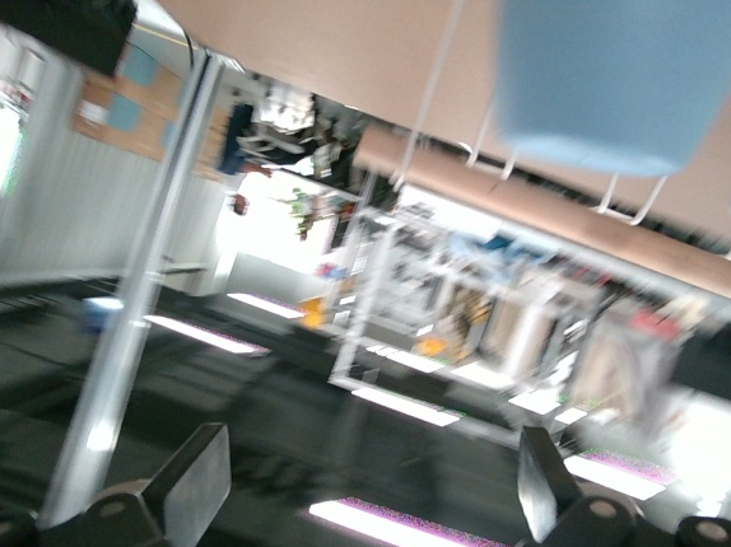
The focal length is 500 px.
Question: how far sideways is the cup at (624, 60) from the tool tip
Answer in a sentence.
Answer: The side offset from the fingertips to the cup at (624, 60) works out to 75 mm to the right.

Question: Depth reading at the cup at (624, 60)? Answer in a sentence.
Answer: Seen from the camera, the cup at (624, 60) lies at a depth of 145 mm.

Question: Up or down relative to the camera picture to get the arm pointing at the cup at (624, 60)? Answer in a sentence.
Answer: In the gripper's camera frame, the direction toward the cup at (624, 60) is up.

